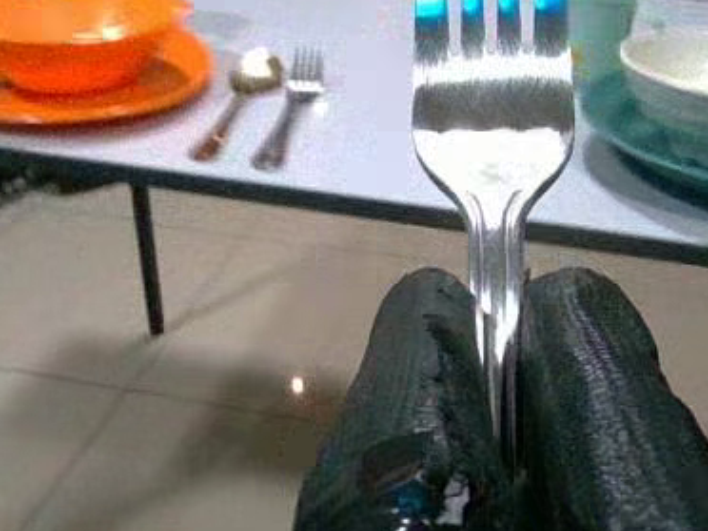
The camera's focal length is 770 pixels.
**Question:** Give me the range from the camera to the silver fork at (493, 82). No need to be exact.
**Answer:** 12 centimetres

**Question:** Give the depth of the surface at (429, 280) relative to the camera. No need to be exact.
**Answer:** 9 centimetres

**Question:** Is the surface at (667, 393) nearer the camera than the surface at (630, 151), or is it the reverse?
**Answer:** the surface at (667, 393)

